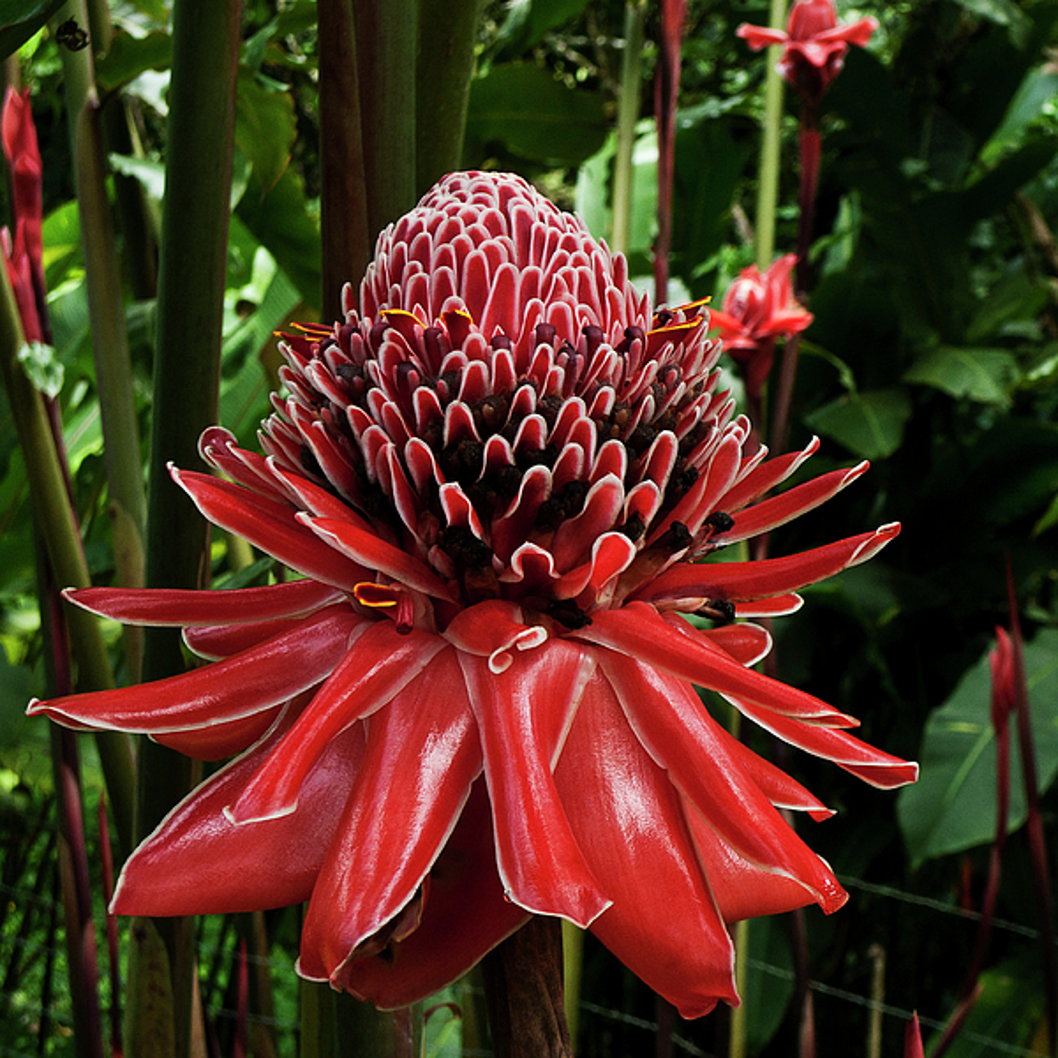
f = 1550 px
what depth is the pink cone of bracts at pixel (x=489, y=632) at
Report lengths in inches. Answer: 12
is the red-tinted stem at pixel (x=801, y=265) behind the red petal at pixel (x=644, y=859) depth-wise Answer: Yes
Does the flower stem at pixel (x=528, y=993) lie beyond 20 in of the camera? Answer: No
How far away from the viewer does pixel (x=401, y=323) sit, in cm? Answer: 33
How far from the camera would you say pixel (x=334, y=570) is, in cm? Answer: 32
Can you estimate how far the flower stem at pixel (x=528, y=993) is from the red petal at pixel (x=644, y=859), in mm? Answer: 37
